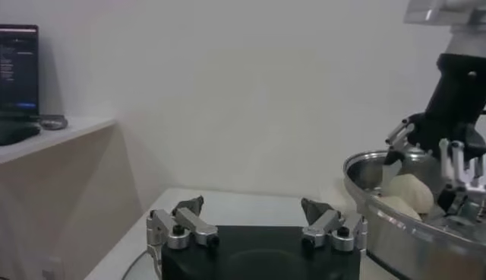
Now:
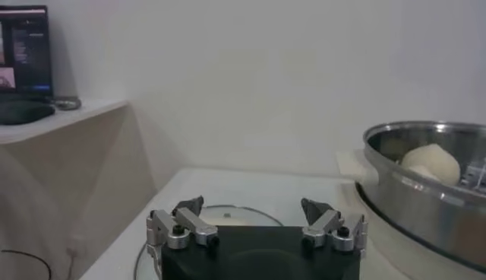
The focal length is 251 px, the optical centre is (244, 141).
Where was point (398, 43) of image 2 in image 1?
[377, 74]
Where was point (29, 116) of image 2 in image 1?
[12, 136]
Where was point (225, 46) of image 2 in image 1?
[214, 70]
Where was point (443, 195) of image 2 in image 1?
[414, 230]
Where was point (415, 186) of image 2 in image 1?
[389, 220]
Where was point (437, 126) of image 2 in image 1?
[412, 156]
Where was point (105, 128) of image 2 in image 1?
[92, 146]
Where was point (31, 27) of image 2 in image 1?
[20, 45]
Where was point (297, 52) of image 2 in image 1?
[283, 78]
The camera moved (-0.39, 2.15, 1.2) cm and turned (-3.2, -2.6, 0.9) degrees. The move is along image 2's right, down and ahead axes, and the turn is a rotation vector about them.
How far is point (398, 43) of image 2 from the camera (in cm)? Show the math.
Match in image 1: (377, 74)
Lens distortion: small
With the camera's turn undone = (377, 74) rotated by (3.2, 2.6, -0.9) degrees = (393, 54)
Shift in y = 54 − 43 = 11 px
Pixels from centre = 54 − 141 = -87 px
Depth = (focal length × move down − pixels from centre × move ahead) ÷ shift = (251 × 2.15 − (-87) × 1.2) ÷ 11 = (539.65 − (-104.4)) ÷ 11 = 644.05 ÷ 11 = 58.5 cm
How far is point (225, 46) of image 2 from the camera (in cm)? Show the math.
Match in image 1: (214, 70)
Lens distortion: small
With the camera's turn undone = (214, 70) rotated by (3.2, 2.6, -0.9) degrees = (224, 55)
Shift in y = 55 − 46 = 9 px, too small to triangulate
Depth by eye ≈ 65.1 cm
